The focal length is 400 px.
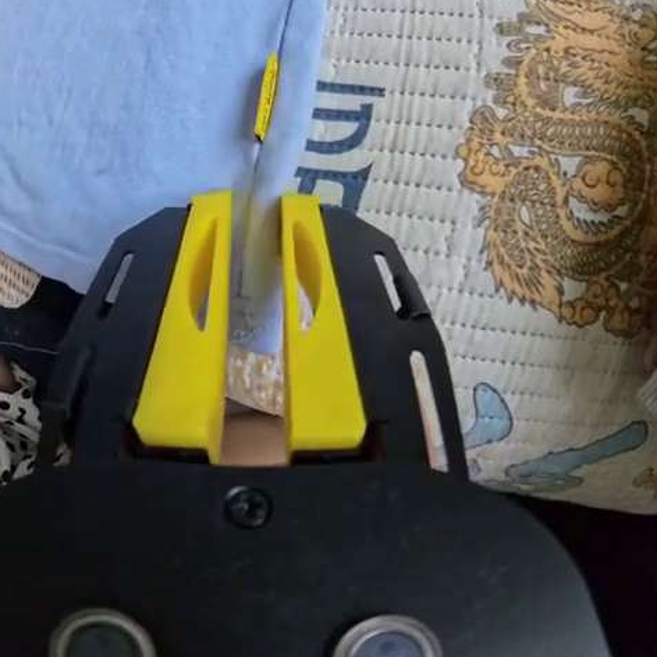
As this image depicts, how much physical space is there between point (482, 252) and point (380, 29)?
25.3cm

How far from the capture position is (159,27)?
337mm

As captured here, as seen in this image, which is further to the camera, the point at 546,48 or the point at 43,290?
the point at 43,290

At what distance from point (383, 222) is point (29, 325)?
20.38 inches

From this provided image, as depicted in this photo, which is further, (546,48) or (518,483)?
(518,483)

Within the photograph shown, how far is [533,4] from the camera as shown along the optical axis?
300 millimetres

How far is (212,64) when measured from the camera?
0.35 m

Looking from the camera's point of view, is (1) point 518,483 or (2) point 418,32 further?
(1) point 518,483

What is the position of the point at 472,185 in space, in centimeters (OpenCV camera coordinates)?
(14.4, -12.9, 35.9)

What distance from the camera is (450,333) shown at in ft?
1.30

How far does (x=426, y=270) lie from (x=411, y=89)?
18.2cm

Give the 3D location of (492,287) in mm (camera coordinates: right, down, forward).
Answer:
(161, -33, 380)

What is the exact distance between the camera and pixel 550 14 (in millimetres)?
301

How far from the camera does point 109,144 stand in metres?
0.38

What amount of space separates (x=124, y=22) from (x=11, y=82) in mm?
226

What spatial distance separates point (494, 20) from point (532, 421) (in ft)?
1.38

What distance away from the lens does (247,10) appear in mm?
328

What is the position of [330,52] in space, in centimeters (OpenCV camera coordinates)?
(1.2, -28.6, 35.1)

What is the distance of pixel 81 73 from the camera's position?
362mm

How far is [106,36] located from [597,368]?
694 mm

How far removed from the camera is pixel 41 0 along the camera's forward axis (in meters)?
0.34
